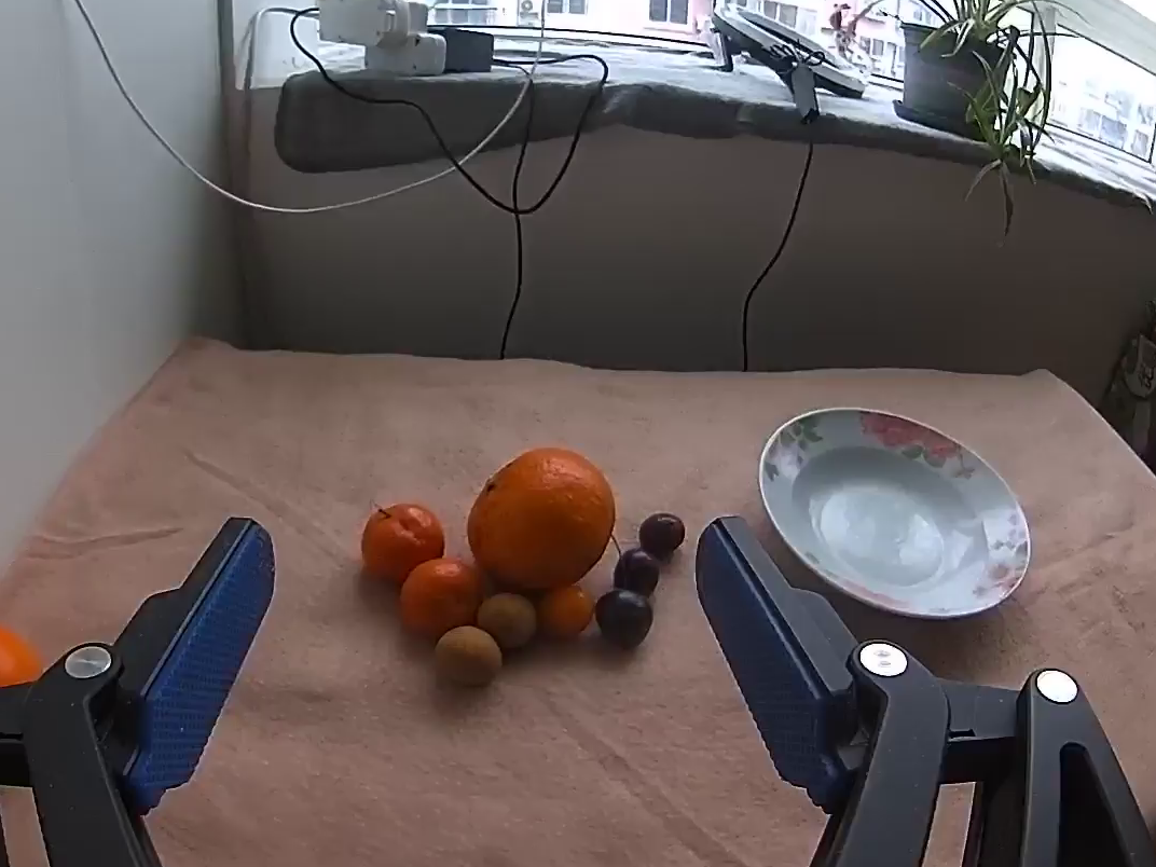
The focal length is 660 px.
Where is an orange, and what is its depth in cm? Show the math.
Position in the image: (542, 515)
Edges: (491, 573), (597, 467)
Span in pixels = sqrt((597 - 491)^2 + (573 - 467)^2) = 150 px
True span ≈ 6.9 cm
Depth = focal length * true span / span in pixels = 660 * 6.9 / 150 = 30.4 cm
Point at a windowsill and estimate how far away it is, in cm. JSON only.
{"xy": [657, 92], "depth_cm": 53.9}
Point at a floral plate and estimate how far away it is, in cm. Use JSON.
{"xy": [884, 506], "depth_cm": 34.7}
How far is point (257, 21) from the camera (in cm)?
56.5
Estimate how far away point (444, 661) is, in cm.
25.6
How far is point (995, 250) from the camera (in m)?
0.58
